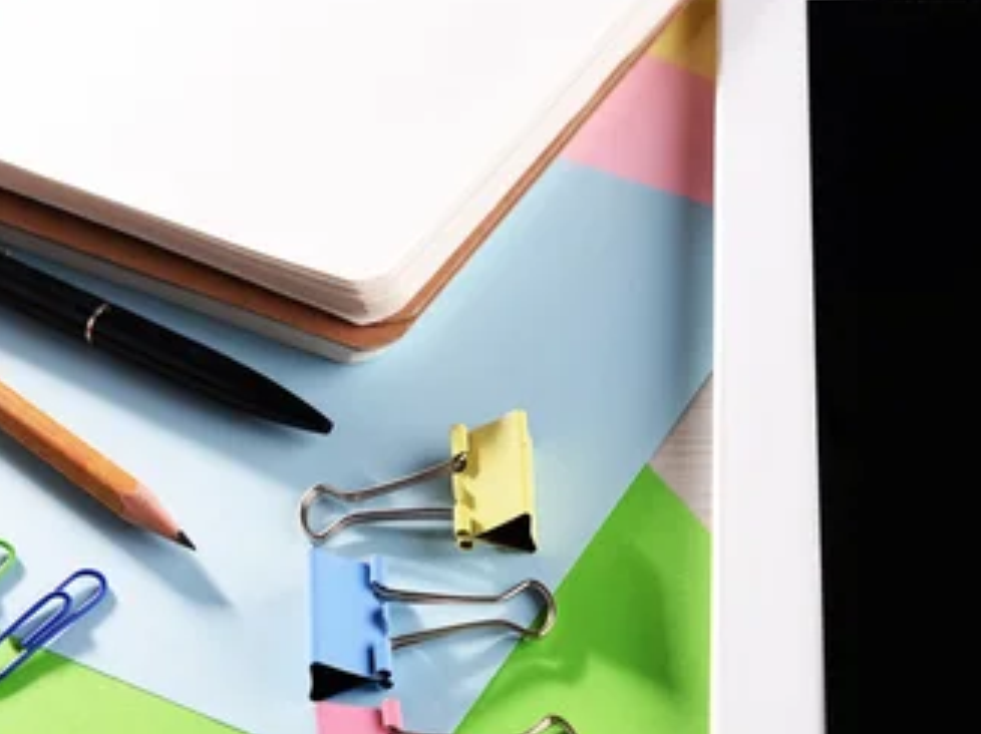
Estimate the camera's range to the blue binder clip at (368, 627). Reply in plain English. Answer: Looking through the camera, the blue binder clip at (368, 627) is about 314 mm away.
Estimate the camera's range to the yellow binder clip at (470, 491). Reply in plain English. Answer: Looking through the camera, the yellow binder clip at (470, 491) is about 326 mm away.
need width of the blue binder clip at (368, 627)
Reply in plain English. Answer: A gripper closing on the blue binder clip at (368, 627) needs an opening of about 21 mm.
What's the length of the vector from the yellow binder clip at (470, 491) to the blue binder clip at (368, 627)? Reply in plain English. Answer: The blue binder clip at (368, 627) lies at a distance from the yellow binder clip at (470, 491) of about 29 mm.
How big is the blue binder clip at (368, 627) along its longest side? Reply in plain English. Answer: Taking its longest dimension, the blue binder clip at (368, 627) measures about 39 mm.
How long is the yellow binder clip at (470, 491) in actual size? Reply in plain English. Answer: A ruler laid along the yellow binder clip at (470, 491) would read about 40 mm.
